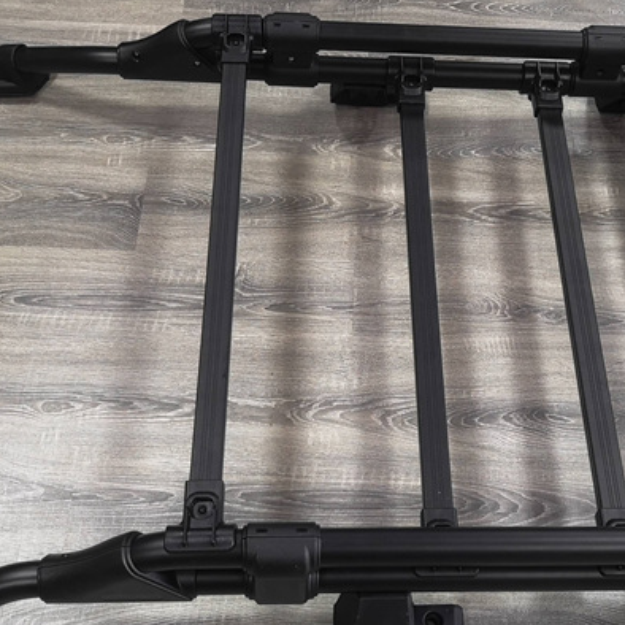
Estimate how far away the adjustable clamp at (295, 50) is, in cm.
183.0
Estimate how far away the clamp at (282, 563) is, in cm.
133.9
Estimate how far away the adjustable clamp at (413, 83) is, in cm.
186.1
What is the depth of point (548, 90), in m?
1.839
